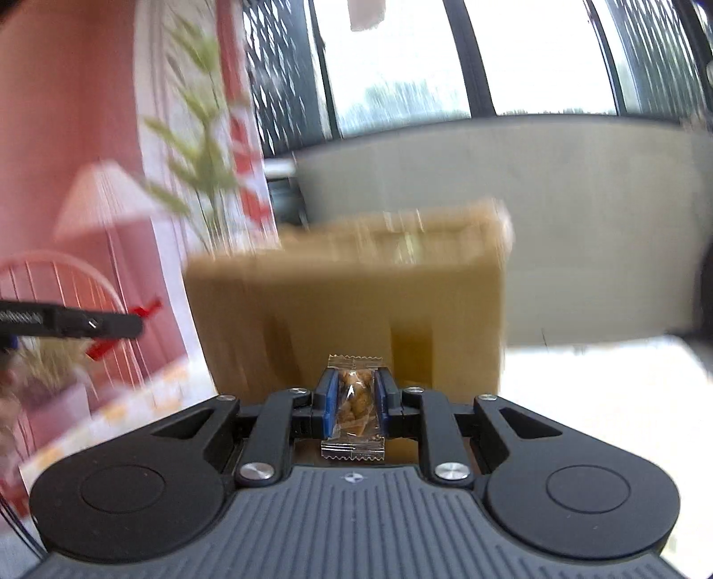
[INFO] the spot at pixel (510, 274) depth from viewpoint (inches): 54.1
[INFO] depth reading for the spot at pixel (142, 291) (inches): 22.5
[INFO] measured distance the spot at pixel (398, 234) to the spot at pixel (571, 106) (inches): 57.4
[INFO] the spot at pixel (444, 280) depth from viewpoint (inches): 7.5
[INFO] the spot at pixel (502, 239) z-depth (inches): 7.3
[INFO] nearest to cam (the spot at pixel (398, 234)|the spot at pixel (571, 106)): spot at pixel (398, 234)
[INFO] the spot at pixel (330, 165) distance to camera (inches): 58.4
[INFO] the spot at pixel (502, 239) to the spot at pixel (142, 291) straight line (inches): 25.5
